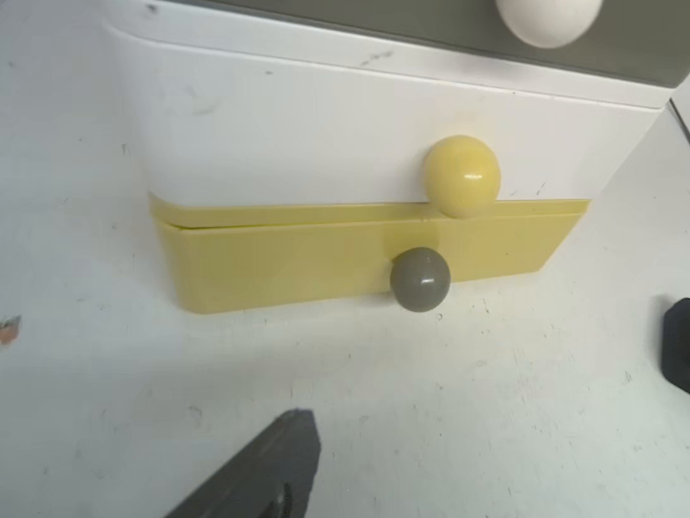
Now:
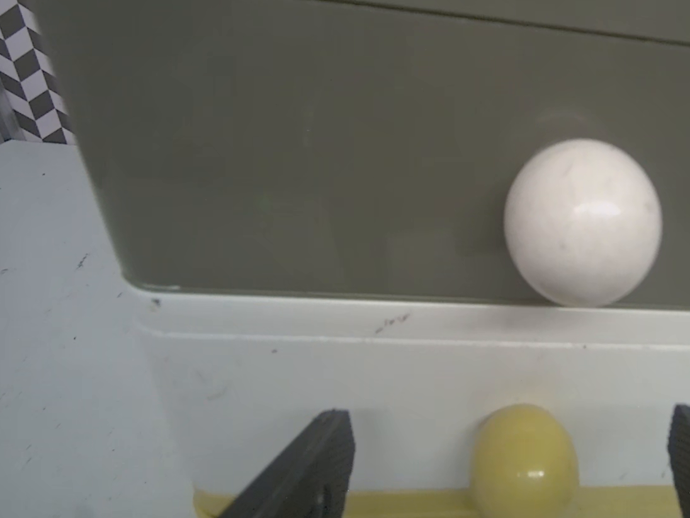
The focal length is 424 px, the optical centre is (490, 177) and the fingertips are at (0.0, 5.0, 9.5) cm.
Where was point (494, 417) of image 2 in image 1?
[441, 143]
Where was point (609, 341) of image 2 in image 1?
[530, 90]
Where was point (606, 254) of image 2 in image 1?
[576, 7]
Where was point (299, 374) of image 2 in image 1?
[289, 97]
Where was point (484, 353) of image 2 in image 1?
[443, 92]
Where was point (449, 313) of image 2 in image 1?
[424, 54]
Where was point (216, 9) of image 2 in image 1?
out of view
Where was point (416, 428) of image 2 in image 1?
[376, 152]
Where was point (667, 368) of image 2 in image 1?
[561, 115]
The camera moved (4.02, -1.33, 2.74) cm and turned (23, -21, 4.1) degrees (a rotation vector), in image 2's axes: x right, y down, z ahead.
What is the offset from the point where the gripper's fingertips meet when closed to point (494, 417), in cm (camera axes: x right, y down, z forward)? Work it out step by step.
Same point in image 1: (441, 143)
Lens distortion: small
Without the rotation = (441, 143) rotated by (-23, 21, -4.1) degrees = (607, 320)
Disparity in x = 607 - 494 = 113 px
Pixels from centre = 607 - 490 = 117 px
Depth = (focal length · move right - pixels from centre · move ahead) / disparity = (424 · 4.02 - 117 · 2.74) / 113 = (1704.48 - 320.58) / 113 = 1383.9 / 113 = 12.2 cm
Right of the camera ≈ 0.1 cm
Down from the camera ≈ 6.5 cm
Offset = (right, down, depth) - fingertips = (0.1, 6.5, 12.2) - (0.0, 5.0, 9.5) = (0.1, 1.5, 2.7) cm
Is that point where the fingertips would close? no
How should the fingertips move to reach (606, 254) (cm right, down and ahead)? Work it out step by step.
Same point in image 1: (576, 7)
Lens distortion: small
Without the rotation = (576, 7) rotated by (-23, 21, -4.1) degrees = (738, 164)
Disparity in x = 738 - 606 = 132 px
Pixels from centre = 738 - 490 = 248 px
Depth = (focal length · move right - pixels from centre · move ahead) / disparity = (424 · 4.02 - 248 · 2.74) / 132 = (1704.48 - 679.52) / 132 = 1024.96 / 132 = 7.8 cm
Right of the camera = (x - centre x) · depth / focal length = (606 - 490) · 7.8 / 424 = 2.1 cm
Down from the camera = (y - centre y) · depth / focal length = (254 - 177) · 7.8 / 424 = 1.4 cm
Offset = (right, down, depth) - fingertips = (2.1, 1.4, 7.8) - (0.0, 5.0, 9.5) = (2.1, -3.6, -1.7) cm
Is that point where the fingertips would close? no
